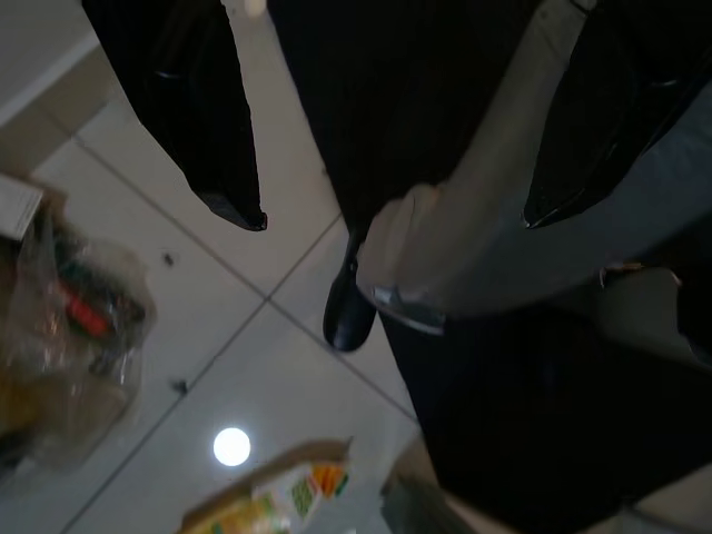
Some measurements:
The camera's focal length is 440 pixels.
The carton @ (x=273, y=506) has a depth from the camera of fifty-two centimetres.
Between the spot at pixel (x=73, y=132) and the spot at pixel (x=633, y=72), the one that lies farther from the camera is the spot at pixel (x=73, y=132).
Between the spot at pixel (x=20, y=256) and the carton @ (x=273, y=506), the distance is forty-one centimetres.
From the viewpoint of this photo, the spot at pixel (x=117, y=316) is fifty-six centimetres away.
From where the picture was taken, the spot at pixel (x=346, y=227) is about sixty-eight centimetres away.
Comparing the spot at pixel (x=20, y=256) and the spot at pixel (x=417, y=446), the more distant object is the spot at pixel (x=417, y=446).
